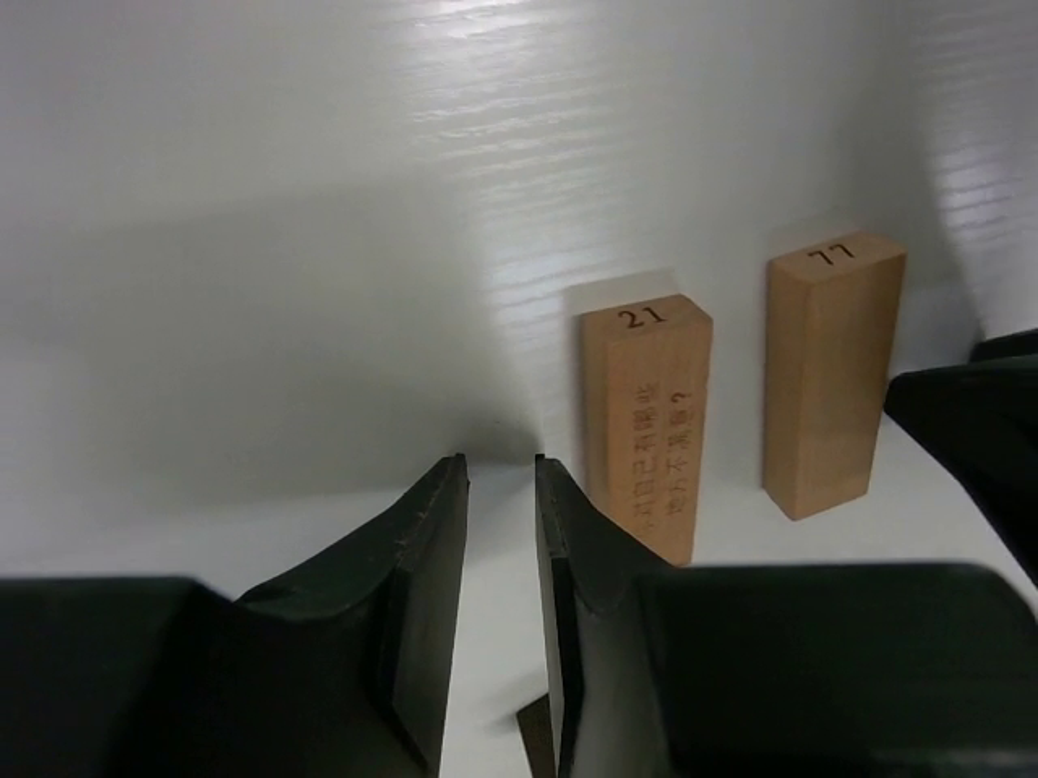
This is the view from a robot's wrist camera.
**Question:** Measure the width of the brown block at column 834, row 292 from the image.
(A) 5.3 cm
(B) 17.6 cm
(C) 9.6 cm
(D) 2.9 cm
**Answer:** (D) 2.9 cm

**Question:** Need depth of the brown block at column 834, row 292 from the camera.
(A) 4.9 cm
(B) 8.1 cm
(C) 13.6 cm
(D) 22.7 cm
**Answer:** (C) 13.6 cm

